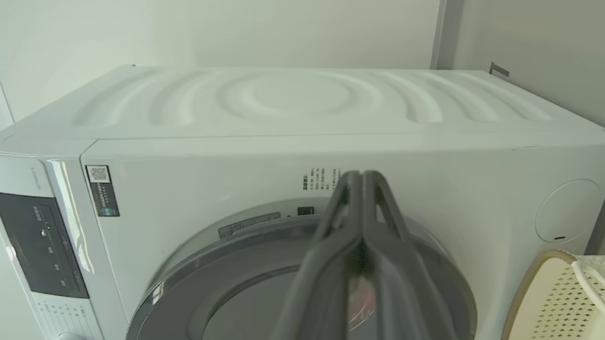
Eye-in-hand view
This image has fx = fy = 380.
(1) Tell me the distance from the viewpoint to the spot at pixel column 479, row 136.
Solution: Roughly 477 millimetres from the viewpoint.
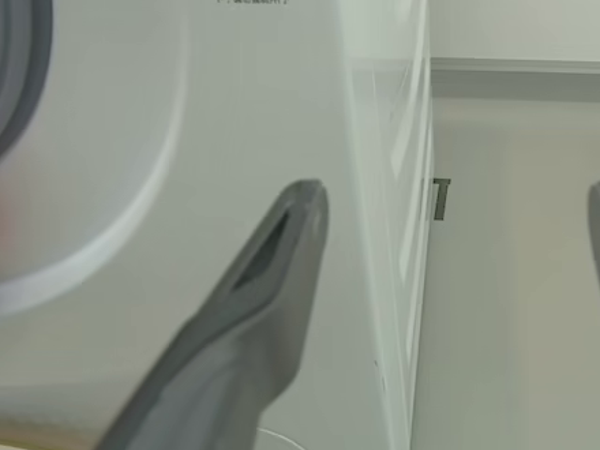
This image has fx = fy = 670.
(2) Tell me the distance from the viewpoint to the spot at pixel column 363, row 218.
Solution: Roughly 342 millimetres from the viewpoint.
